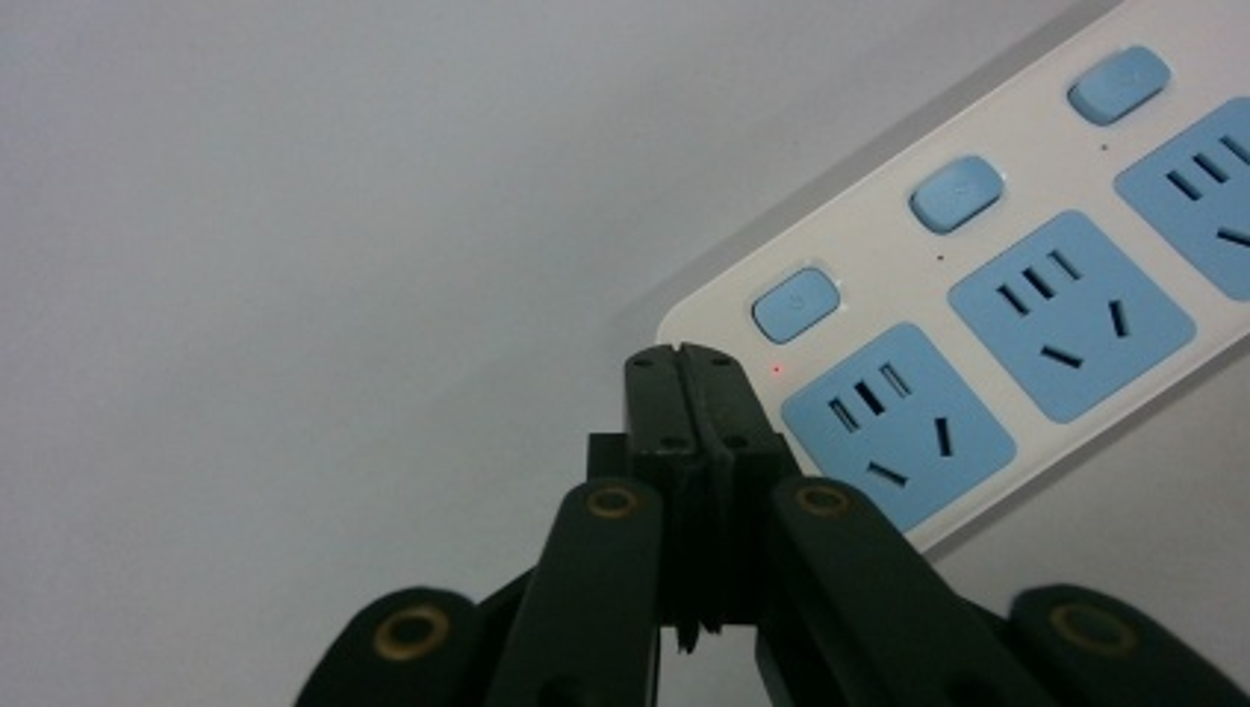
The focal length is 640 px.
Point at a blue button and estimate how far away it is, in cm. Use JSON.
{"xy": [794, 304], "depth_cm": 14.0}
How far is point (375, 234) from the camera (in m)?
0.197
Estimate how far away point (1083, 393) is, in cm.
12.5
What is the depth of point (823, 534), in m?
0.066
